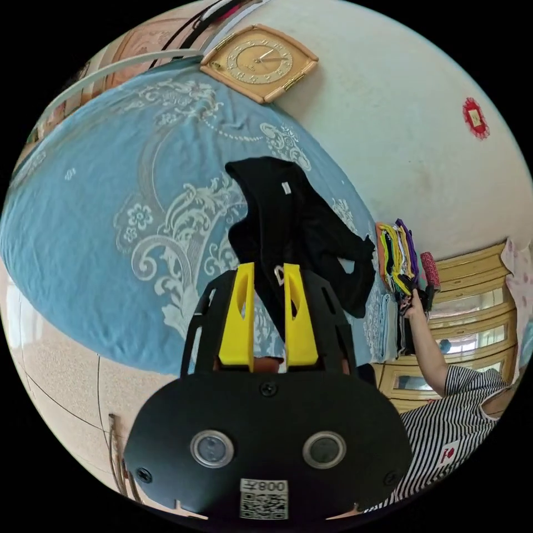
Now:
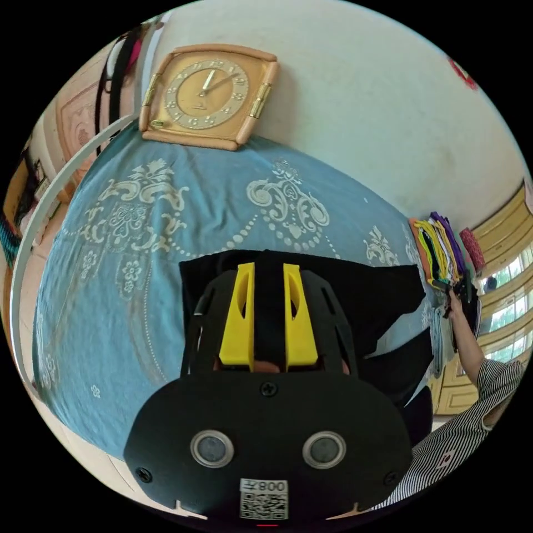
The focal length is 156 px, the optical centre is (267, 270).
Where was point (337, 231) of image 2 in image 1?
[314, 178]
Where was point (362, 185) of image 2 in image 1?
[344, 174]
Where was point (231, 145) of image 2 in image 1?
[259, 99]
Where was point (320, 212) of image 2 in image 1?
[305, 162]
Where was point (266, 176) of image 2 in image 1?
[275, 125]
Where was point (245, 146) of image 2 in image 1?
[268, 105]
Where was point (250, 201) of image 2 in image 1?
[260, 130]
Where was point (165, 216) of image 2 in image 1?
[204, 107]
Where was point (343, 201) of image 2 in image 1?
[324, 169]
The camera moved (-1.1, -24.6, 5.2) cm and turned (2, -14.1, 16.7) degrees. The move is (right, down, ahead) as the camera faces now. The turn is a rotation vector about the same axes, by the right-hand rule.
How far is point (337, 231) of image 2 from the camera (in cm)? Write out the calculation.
Match in image 1: (314, 178)
Lens distortion: too large to triangulate
Depth by eye ≈ 39.3 cm
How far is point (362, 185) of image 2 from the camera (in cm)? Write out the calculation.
Match in image 1: (344, 174)
Lens distortion: too large to triangulate
Depth by eye ≈ 57.3 cm
